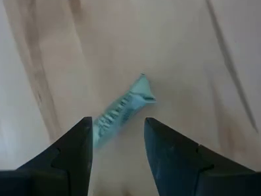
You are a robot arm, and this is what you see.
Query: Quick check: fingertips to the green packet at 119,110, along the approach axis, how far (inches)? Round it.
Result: Estimated 1in.
